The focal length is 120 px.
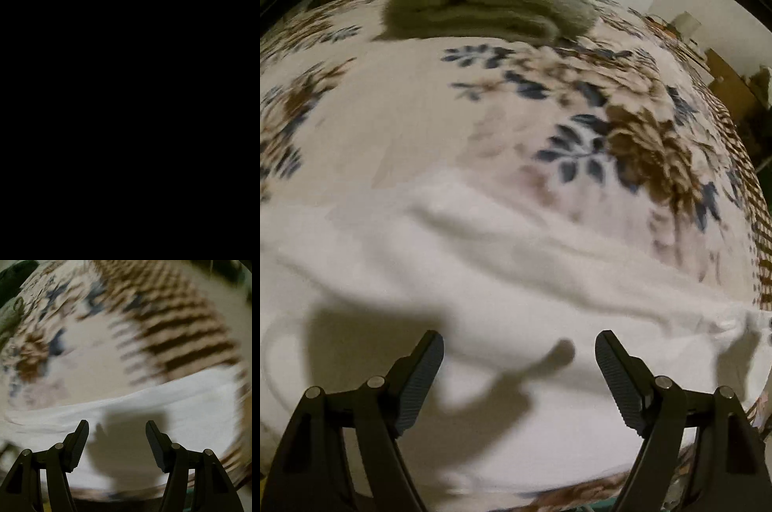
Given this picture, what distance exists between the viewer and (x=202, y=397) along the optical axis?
16.8 centimetres

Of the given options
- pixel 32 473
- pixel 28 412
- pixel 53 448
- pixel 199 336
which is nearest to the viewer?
pixel 32 473

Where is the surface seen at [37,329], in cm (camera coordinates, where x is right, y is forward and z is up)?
(-25.3, 24.5, 17.1)

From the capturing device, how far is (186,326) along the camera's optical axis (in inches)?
6.78

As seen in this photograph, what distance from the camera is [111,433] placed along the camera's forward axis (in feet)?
0.674

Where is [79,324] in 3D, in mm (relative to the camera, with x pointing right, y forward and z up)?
(-95, 213, 132)

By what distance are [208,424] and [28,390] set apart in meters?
0.420

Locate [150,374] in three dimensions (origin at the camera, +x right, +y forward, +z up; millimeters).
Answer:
(40, 189, 19)

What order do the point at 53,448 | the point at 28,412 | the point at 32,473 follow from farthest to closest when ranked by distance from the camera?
the point at 28,412
the point at 53,448
the point at 32,473

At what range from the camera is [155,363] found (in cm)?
18.6

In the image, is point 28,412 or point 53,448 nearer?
point 53,448

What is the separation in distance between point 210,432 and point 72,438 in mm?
214

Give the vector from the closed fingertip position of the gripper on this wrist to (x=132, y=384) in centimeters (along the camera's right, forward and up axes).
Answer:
(2.0, 6.8, 4.5)

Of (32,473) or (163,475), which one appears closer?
(32,473)

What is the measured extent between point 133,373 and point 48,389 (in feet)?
0.633

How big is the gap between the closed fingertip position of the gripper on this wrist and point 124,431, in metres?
0.083

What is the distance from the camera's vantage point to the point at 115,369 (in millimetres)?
200

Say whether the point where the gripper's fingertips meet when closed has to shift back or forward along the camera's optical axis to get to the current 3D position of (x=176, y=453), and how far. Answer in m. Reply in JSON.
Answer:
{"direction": "back", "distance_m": 0.062}

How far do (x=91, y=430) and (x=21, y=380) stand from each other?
27.2 centimetres

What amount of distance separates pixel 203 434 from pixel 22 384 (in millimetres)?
464

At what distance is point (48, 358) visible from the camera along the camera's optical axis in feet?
0.753

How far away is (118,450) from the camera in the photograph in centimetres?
20.2

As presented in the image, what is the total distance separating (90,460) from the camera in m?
0.212

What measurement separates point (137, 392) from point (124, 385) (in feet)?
0.080

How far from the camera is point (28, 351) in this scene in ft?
0.817

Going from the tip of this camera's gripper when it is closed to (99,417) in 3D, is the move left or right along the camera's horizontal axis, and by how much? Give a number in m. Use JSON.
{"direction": "left", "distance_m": 0.039}
